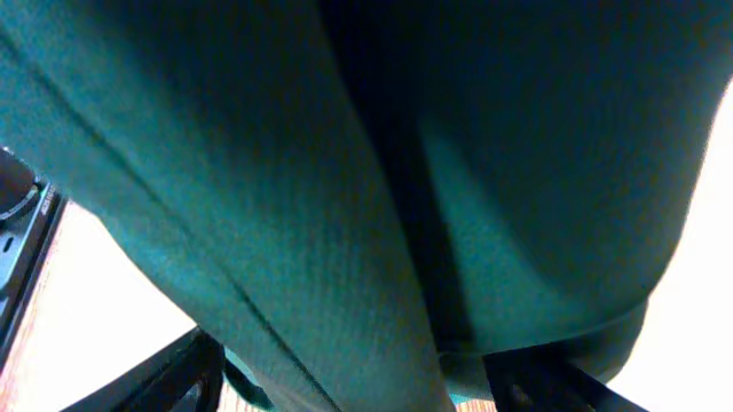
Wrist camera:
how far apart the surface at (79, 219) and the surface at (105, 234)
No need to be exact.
Looks like 0.04 m.
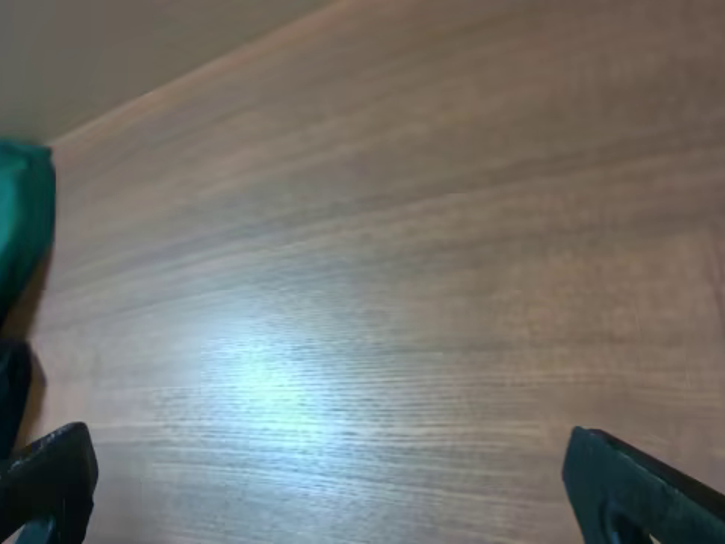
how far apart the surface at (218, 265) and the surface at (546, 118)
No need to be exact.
Looks like 0.26 m.
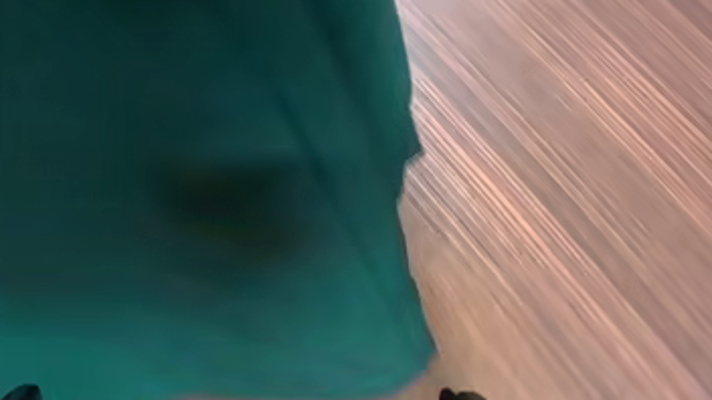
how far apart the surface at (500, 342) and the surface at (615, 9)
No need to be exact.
Looks like 0.20 m.
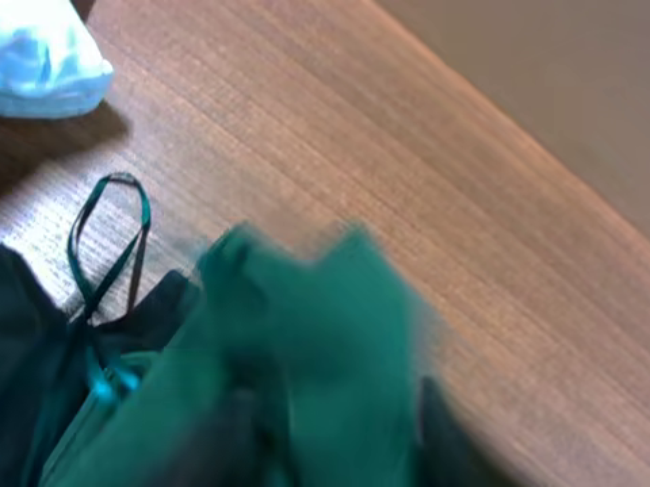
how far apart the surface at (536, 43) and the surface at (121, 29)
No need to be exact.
Looks like 0.26 m.
